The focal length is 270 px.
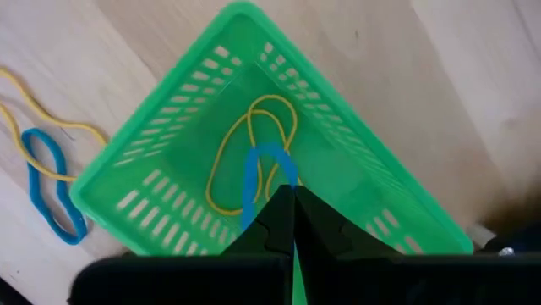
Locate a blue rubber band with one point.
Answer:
(270, 154)

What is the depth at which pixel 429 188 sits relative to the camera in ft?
0.566

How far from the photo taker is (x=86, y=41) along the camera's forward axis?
0.491ft

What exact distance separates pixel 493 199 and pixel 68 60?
0.886 ft

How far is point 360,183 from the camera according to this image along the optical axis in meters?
0.173

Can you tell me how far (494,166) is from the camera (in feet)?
0.553

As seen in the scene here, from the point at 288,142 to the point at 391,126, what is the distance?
0.203ft

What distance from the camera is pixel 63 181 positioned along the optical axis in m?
0.171

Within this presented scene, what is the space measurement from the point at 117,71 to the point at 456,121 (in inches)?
7.80

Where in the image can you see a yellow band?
(36, 108)

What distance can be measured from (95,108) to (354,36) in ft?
0.503

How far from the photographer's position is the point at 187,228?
15.8 cm

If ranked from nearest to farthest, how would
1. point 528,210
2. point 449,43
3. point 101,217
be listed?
point 101,217 < point 449,43 < point 528,210

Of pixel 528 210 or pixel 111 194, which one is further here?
pixel 528 210

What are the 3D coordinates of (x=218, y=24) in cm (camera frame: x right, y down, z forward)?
(-1.7, -4.3, 9.3)

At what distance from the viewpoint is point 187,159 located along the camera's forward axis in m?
0.166

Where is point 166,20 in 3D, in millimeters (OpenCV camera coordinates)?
(-55, -70, 147)

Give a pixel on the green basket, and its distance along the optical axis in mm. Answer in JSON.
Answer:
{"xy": [169, 152], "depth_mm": 164}

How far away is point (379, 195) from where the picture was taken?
0.569ft
